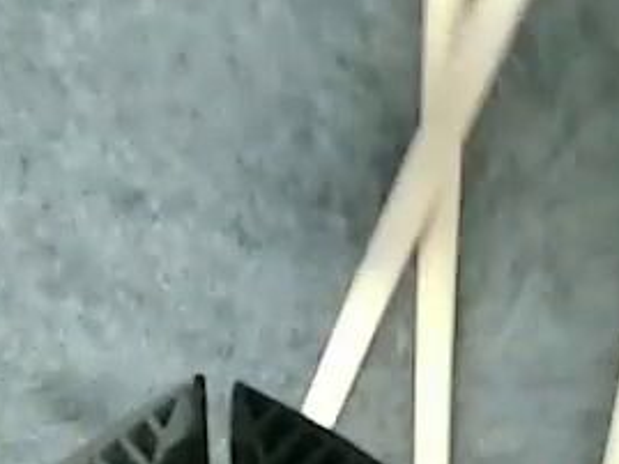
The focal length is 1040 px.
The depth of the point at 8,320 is 156 mm.
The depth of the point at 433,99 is 145 mm.
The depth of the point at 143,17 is 139 mm.
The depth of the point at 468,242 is 155 mm.
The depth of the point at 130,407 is 163 mm.
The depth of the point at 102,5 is 138 mm.
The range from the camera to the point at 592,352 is 165 mm.
